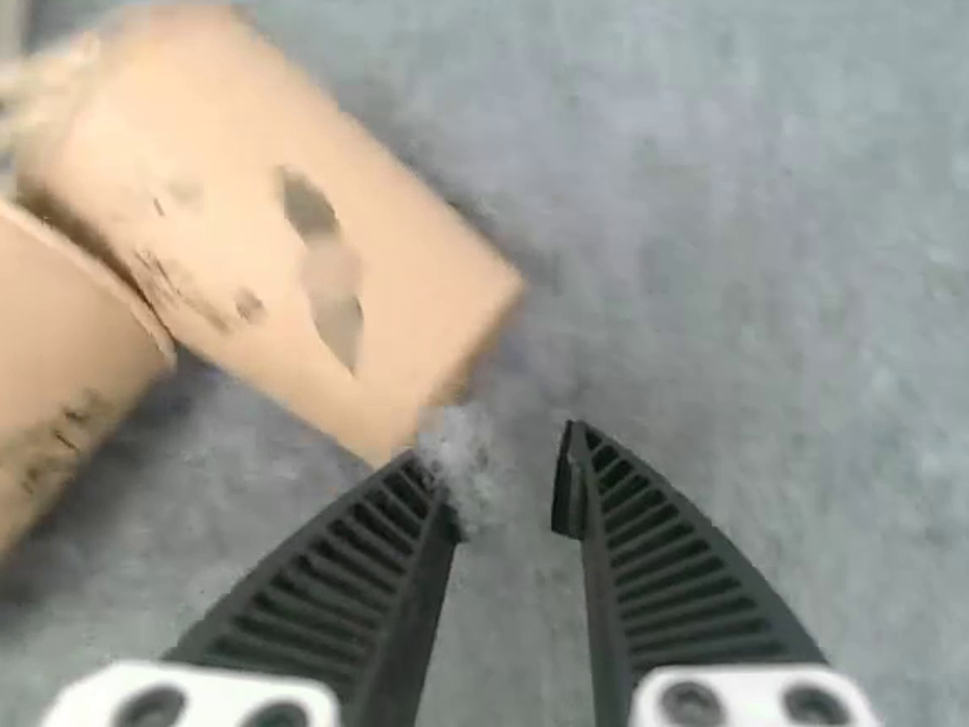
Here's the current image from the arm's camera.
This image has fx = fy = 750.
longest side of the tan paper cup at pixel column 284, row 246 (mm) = 87
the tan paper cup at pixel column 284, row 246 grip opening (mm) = 57
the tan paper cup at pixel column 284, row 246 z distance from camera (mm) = 142
